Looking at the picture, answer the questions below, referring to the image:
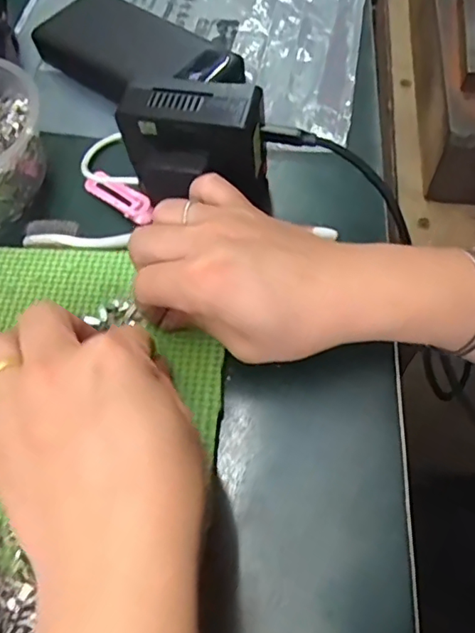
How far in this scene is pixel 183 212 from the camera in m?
0.275

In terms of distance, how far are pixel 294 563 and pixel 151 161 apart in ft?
0.749

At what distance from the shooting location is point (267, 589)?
244 millimetres

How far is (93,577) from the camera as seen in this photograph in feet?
0.555

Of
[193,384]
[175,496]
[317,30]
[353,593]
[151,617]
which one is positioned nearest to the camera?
[151,617]

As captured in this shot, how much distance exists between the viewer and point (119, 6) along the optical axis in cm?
42.5

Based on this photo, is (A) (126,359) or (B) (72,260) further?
(B) (72,260)

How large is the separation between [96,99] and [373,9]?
0.778ft

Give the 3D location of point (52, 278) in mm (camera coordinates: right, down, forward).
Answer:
(-108, -22, 322)

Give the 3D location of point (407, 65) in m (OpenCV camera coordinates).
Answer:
(0.129, -0.191, 0.409)

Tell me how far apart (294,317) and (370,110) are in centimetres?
20.4

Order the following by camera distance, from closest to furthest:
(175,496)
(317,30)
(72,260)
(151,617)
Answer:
(151,617), (175,496), (72,260), (317,30)

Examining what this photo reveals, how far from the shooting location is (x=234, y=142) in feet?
0.966

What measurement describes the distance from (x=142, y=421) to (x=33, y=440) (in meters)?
0.039

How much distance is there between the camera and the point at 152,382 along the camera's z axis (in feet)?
0.680

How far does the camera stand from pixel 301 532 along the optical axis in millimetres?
252

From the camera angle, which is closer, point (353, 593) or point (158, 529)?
point (158, 529)

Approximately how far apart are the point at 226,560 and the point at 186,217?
0.532 feet

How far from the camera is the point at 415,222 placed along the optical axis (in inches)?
13.43

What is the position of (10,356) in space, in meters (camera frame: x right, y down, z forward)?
(-0.090, 0.016, 0.221)

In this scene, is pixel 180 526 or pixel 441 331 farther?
pixel 441 331

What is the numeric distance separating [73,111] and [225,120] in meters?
0.172

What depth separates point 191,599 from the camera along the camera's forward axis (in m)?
0.177
